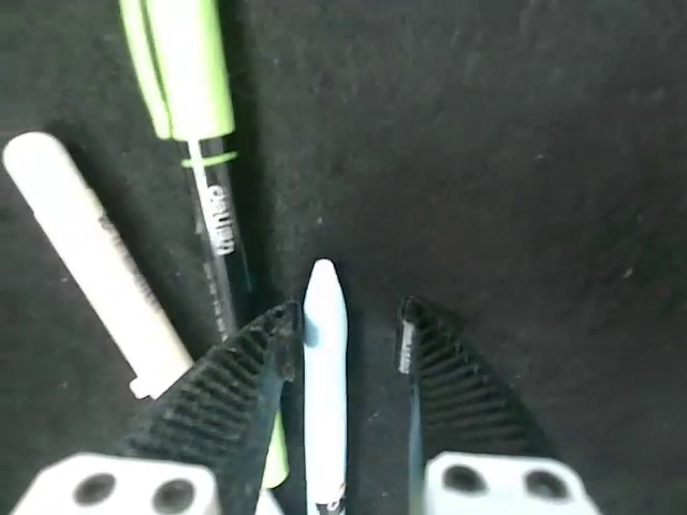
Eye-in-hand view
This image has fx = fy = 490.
* **the light-blue pen near <323, 377> z distance from camera:** 5.1 inches
* **nearest to cam (the green pen near <187, 76>|the spot at <38, 261>):** the green pen near <187, 76>
* **farther target (the spot at <643, 203>, the spot at <209, 344>):** the spot at <209, 344>
* **camera-to-white pen near <91, 259> distance:** 4.5 inches
* **distance between the spot at <643, 203> and the light-blue pen near <323, 377>:** 3.4 inches
* **the spot at <318, 420> range from camera:** 5.3 inches
* **range to the spot at <529, 224>:** 4.5 inches
